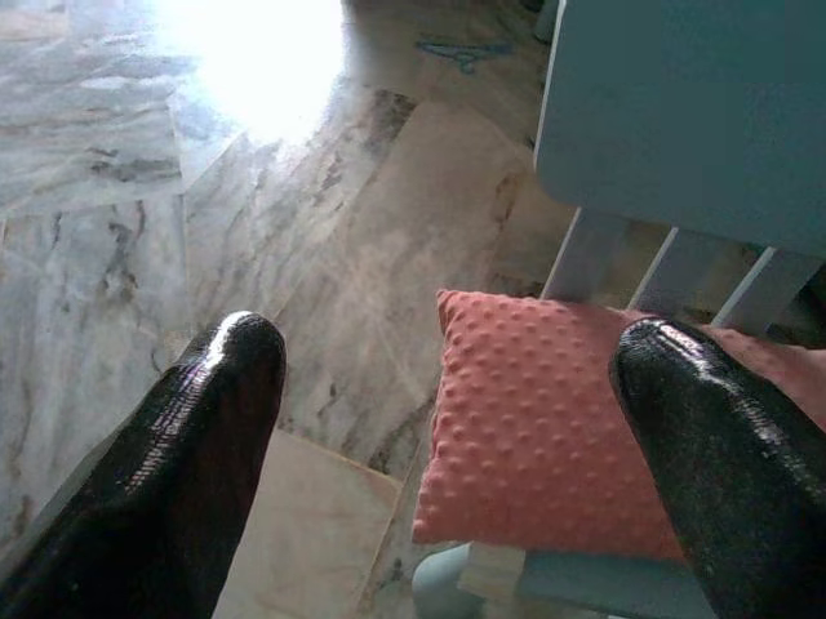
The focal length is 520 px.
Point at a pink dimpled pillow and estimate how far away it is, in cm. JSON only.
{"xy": [537, 467], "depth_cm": 43.7}
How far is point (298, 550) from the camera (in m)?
0.730
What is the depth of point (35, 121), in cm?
113.4
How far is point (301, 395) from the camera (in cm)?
85.0
